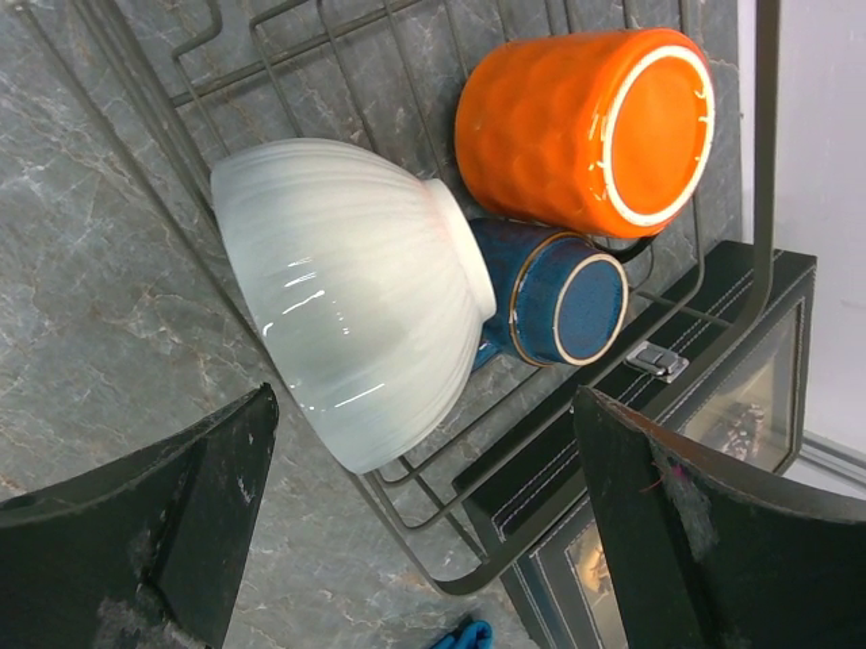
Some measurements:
Prompt: In terms of distance from the camera, is the rack at (157, 107) closer or farther than the white bowl at (356, 260)?
Response: farther

Prompt: Where is the white bowl at (356, 260) relative to the rack at (157, 107) in the image, left or right?
Response: right

Prompt: To reach the white bowl at (356, 260), does the dark blue mug need to go left or right, judging by the image?
Response: left

Prompt: To put the dark blue mug at the rack at (157, 107), which way in the frame must it move? Answer with up or down.
Response: up

Prompt: Image-space vertical direction needed to move the white bowl at (356, 260) onto the rack at (157, 107): up or down?
Response: up

Prompt: Would the fingertips move past the dark blue mug with the gripper advancing 40 mm? Write 1 for yes and 0 for no.
Response: 0

